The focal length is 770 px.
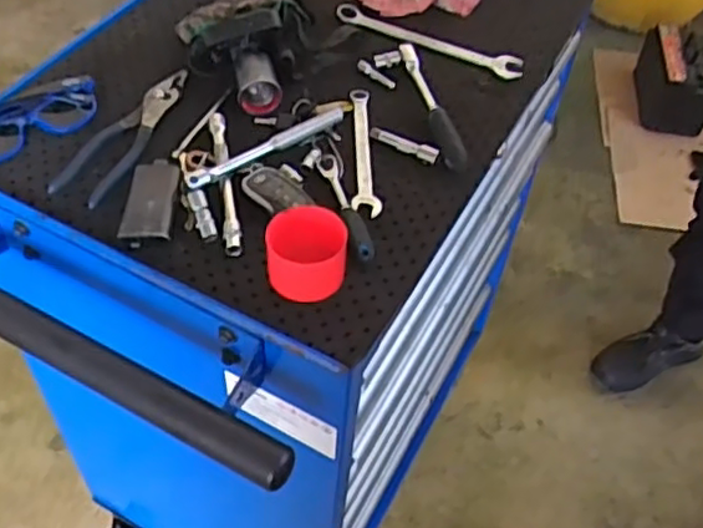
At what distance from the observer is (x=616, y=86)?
8.110ft

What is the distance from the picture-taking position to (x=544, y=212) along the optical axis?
2.06m

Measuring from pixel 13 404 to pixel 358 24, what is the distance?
1.18m

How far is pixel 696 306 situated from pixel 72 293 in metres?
1.31

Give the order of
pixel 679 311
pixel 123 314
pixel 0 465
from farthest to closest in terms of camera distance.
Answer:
pixel 679 311
pixel 0 465
pixel 123 314

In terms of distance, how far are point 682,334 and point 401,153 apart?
1.17 metres

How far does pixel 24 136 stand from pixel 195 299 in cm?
27.0

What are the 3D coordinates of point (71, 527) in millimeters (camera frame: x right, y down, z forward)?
(-531, 499, 1463)

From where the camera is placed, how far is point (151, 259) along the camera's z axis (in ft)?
2.20

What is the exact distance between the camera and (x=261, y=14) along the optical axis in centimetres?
81.4

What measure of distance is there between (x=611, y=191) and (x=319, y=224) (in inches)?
67.75

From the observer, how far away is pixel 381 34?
2.892 ft

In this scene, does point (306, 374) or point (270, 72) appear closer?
point (306, 374)

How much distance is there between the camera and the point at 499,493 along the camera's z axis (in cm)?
155.8

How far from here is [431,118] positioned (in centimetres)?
79.0

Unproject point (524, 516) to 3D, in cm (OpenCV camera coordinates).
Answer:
(33.9, 49.4, 153.5)

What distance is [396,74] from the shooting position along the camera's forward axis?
2.775 feet

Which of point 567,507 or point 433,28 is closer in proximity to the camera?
point 433,28

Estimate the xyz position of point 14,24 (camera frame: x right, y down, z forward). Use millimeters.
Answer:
(-1098, -780, 2480)

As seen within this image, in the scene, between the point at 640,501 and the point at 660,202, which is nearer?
the point at 640,501

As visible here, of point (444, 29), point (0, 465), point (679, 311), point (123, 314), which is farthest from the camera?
point (679, 311)

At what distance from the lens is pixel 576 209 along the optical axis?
2.06 metres
